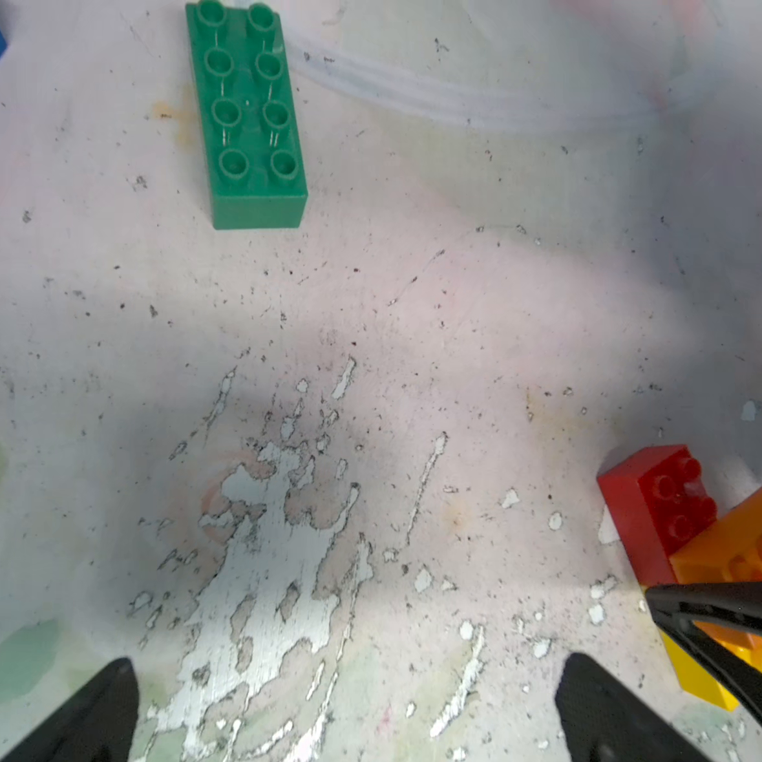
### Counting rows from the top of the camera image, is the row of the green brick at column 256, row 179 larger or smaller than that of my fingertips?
smaller

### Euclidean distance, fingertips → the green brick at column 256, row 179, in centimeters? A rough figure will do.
13

